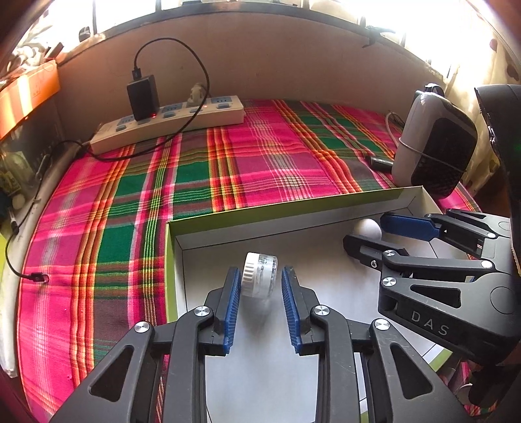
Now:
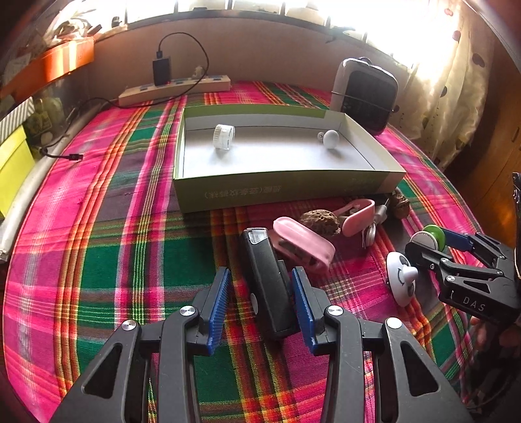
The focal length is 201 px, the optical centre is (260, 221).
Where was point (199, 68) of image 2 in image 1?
[197, 89]
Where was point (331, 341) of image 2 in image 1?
on the gripper
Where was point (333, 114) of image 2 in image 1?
[410, 191]
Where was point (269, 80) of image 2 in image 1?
[293, 97]
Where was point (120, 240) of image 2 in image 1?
out of view
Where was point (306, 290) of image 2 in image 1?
on the gripper
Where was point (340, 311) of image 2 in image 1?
on the gripper
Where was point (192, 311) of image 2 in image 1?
on the gripper
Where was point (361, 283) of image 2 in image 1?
out of view
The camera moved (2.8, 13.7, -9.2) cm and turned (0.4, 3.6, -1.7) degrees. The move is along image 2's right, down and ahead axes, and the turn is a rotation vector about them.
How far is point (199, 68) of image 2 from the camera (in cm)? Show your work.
In image 1: (197, 89)
Lens distortion: too large to triangulate
Depth by eye ≈ 34.6 cm
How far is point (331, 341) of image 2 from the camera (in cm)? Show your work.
In image 1: it moves with the camera, so can't triangulate
Depth by eye ≈ 6.3 cm
